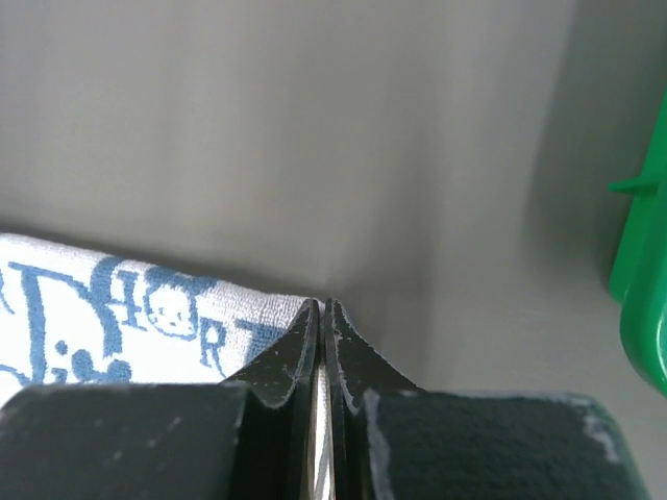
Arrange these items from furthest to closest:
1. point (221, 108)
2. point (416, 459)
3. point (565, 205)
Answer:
point (221, 108) → point (565, 205) → point (416, 459)

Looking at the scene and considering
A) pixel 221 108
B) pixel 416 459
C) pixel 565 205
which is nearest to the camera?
pixel 416 459

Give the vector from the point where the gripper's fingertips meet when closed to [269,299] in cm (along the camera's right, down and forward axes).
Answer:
(-2.0, -0.3, 0.3)

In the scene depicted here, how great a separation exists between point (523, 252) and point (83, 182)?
0.187 m

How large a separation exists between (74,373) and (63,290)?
38 millimetres

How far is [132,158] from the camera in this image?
0.176 m

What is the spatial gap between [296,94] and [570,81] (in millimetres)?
96

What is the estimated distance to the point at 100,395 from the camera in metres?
0.033

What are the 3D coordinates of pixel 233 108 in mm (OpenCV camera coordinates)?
(-40, -58, 163)

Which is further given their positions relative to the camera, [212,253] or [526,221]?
[212,253]

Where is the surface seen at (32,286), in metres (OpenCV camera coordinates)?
(-0.134, 0.015, 0.180)

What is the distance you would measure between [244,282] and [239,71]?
0.278 ft

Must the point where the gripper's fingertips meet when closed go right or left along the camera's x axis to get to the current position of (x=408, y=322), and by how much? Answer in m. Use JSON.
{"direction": "right", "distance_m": 0.032}

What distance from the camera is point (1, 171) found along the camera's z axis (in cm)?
19.5

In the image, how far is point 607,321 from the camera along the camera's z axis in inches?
5.40

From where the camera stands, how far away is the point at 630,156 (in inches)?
5.19

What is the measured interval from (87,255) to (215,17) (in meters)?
0.113

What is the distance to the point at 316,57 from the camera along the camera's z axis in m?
0.154

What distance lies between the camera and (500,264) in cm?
14.4

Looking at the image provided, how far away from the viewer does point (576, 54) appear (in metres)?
0.133

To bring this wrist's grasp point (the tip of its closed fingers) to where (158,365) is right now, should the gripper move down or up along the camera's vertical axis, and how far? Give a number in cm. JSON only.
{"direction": "down", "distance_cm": 2.6}

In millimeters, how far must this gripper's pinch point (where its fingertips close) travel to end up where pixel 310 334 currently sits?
42

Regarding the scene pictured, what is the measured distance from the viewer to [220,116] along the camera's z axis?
0.165 metres

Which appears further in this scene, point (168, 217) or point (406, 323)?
point (168, 217)

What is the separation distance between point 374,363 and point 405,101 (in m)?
0.100

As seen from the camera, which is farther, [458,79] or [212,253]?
[212,253]

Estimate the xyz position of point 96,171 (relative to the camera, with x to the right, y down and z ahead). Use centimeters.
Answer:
(-10.6, -3.7, 18.2)
